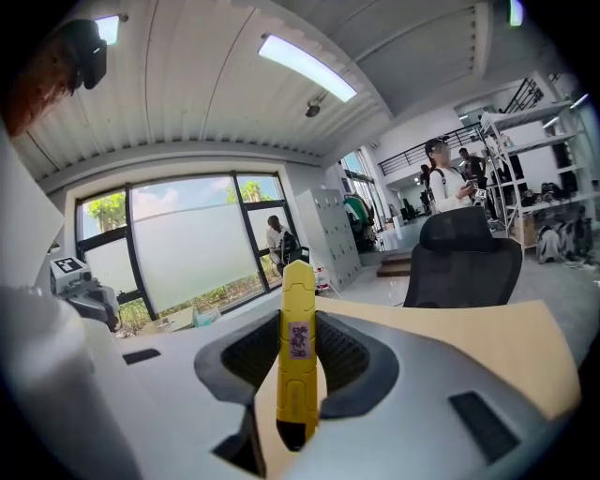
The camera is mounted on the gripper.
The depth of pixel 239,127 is 1.68 metres.
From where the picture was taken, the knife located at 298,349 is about 0.09 metres away.
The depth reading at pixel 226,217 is 2.19 metres.
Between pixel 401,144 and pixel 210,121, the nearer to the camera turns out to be pixel 210,121.
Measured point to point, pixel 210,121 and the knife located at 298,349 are 2.43 metres apart.
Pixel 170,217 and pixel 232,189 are 1.13 metres apart.
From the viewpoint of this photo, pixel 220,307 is 1.93 metres away.
